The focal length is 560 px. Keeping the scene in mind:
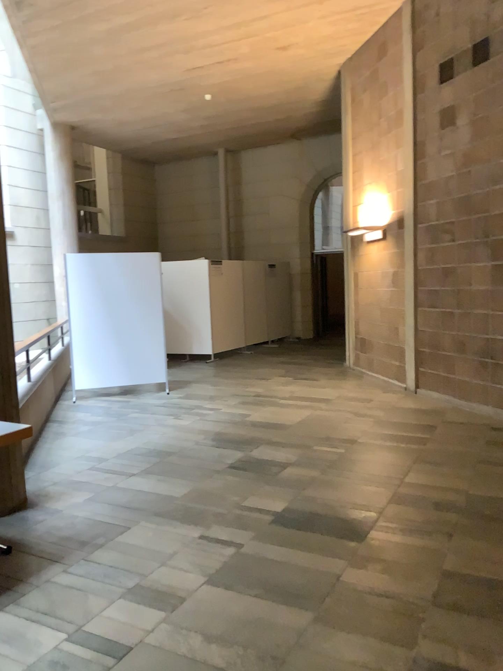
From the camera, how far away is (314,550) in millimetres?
3092

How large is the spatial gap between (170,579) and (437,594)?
131cm

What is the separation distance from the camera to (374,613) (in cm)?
251

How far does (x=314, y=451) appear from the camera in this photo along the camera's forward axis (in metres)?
4.78

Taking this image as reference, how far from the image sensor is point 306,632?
2.39 meters

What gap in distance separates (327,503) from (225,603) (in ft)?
4.17

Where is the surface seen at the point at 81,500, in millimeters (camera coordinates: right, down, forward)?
(-1187, 1157, 3859)

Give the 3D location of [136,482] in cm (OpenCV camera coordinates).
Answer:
(-87, 112, 418)

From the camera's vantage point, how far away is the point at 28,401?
14.0 ft

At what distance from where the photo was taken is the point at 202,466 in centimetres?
448

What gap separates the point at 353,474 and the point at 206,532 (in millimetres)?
1360

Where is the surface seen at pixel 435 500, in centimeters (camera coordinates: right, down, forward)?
(121, 111, 370)

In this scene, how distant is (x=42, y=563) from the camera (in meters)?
3.03

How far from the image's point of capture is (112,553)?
10.3 ft

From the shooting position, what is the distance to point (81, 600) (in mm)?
2670
